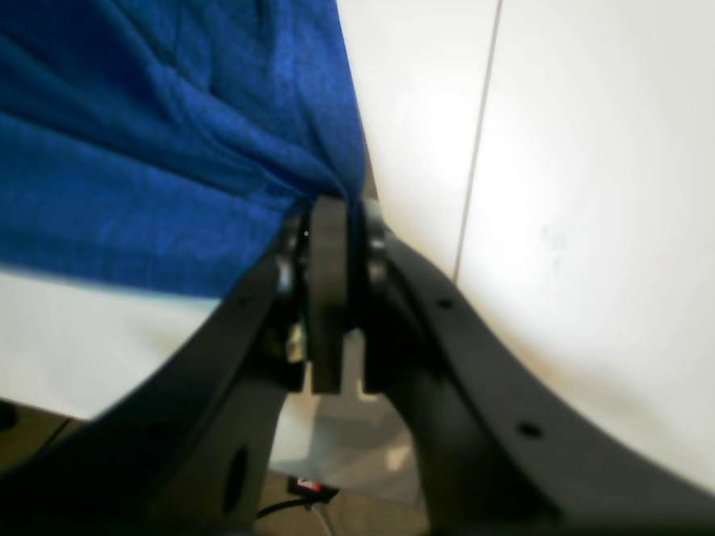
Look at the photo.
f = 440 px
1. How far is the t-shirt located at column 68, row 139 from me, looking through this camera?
0.176 m
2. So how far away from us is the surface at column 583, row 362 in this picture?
0.173 m
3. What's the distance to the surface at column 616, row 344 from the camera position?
0.170 m
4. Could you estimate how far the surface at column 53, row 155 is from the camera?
0.180 m
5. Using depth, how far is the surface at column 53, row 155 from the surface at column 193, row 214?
0.067 m
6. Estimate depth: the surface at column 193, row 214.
0.172 m
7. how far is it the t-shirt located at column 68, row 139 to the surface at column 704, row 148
0.240 m
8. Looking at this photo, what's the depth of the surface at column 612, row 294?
0.169 m
